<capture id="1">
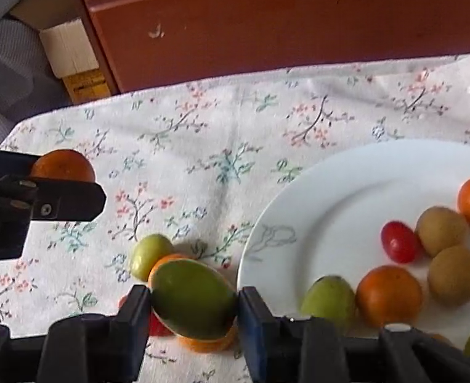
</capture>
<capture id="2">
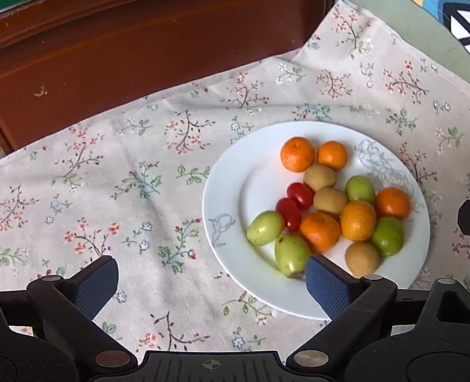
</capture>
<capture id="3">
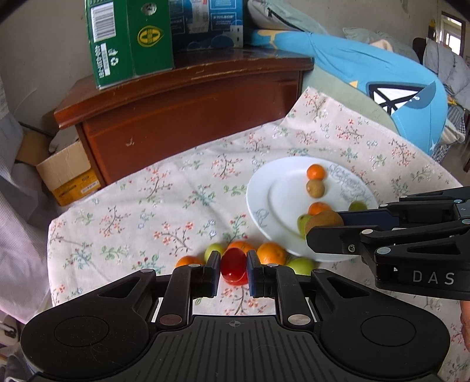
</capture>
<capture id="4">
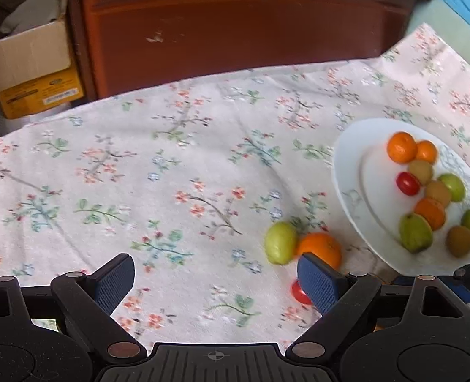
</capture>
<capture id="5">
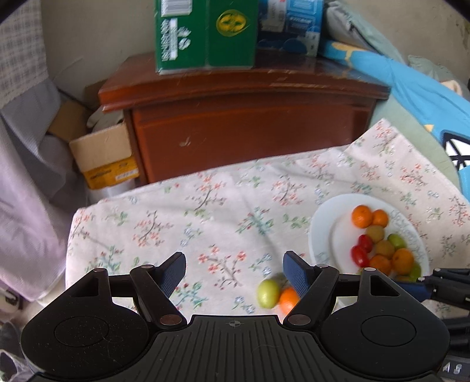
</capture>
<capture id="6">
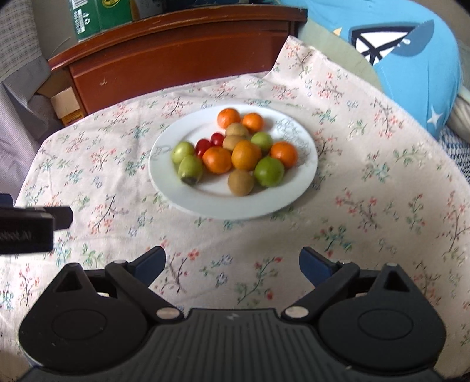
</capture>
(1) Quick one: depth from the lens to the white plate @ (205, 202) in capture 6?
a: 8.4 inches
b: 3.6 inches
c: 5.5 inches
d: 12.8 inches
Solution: a: 8.4 inches
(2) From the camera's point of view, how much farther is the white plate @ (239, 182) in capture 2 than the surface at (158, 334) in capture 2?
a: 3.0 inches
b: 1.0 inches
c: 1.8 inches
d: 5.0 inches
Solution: a: 3.0 inches
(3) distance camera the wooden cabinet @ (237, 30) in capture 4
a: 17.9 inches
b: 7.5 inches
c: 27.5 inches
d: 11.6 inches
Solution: d: 11.6 inches
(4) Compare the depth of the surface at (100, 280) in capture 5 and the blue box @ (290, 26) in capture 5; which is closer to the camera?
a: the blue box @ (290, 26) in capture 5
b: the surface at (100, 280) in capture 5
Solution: b: the surface at (100, 280) in capture 5
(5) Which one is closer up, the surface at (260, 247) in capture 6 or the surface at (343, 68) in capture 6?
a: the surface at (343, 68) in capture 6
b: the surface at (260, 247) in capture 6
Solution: b: the surface at (260, 247) in capture 6
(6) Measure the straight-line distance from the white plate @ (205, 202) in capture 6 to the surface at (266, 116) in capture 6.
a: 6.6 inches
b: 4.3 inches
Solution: a: 6.6 inches
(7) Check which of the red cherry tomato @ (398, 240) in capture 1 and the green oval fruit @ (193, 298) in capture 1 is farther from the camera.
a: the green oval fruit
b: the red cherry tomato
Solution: b: the red cherry tomato
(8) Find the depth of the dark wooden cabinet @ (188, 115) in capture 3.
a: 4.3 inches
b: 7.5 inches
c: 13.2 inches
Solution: c: 13.2 inches
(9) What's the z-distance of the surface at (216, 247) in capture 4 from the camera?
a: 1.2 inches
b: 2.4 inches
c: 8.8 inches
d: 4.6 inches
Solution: c: 8.8 inches
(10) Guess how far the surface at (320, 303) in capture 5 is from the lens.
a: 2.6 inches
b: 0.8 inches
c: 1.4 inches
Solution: a: 2.6 inches
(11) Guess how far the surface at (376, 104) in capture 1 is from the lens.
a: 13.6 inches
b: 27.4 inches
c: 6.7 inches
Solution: a: 13.6 inches
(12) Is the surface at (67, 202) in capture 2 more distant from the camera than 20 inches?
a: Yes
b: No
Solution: b: No
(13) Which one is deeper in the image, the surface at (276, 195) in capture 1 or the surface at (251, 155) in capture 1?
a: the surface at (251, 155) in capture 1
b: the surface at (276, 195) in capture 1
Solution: a: the surface at (251, 155) in capture 1
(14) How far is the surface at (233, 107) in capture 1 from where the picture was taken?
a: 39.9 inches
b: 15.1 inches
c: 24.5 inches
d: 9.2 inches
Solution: b: 15.1 inches
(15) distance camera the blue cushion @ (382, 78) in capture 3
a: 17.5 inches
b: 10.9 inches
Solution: b: 10.9 inches
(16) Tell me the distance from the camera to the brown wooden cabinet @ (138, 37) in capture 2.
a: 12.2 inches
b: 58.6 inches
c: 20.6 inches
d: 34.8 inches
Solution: a: 12.2 inches
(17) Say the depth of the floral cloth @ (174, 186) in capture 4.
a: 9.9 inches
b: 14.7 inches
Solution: a: 9.9 inches
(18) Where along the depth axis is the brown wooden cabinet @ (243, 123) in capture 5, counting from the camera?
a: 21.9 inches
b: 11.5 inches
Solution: b: 11.5 inches
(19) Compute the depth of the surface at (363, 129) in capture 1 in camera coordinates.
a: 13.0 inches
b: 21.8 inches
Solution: a: 13.0 inches
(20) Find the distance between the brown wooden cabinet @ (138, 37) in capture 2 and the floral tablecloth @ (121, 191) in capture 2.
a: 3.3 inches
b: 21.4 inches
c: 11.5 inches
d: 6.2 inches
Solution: d: 6.2 inches
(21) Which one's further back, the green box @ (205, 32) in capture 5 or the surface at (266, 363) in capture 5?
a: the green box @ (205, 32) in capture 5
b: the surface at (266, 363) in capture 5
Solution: a: the green box @ (205, 32) in capture 5
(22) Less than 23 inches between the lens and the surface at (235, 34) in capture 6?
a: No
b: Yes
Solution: b: Yes
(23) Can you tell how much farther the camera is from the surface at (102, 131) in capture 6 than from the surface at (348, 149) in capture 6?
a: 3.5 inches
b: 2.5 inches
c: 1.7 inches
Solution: b: 2.5 inches
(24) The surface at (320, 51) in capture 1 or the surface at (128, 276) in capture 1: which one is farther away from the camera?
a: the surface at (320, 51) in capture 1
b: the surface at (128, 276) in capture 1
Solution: a: the surface at (320, 51) in capture 1
